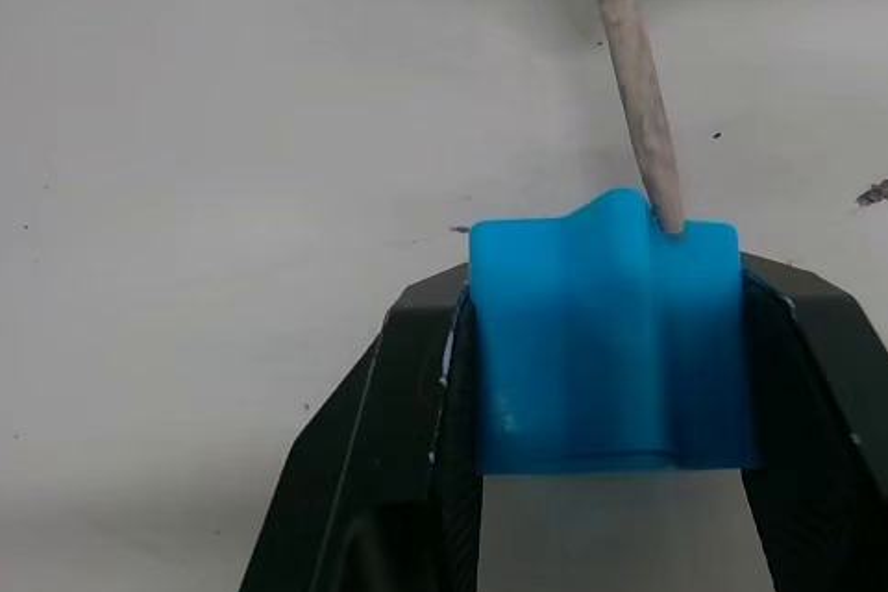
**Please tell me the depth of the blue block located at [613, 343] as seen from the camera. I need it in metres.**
0.076 m

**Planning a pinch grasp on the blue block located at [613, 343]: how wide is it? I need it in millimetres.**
29 mm

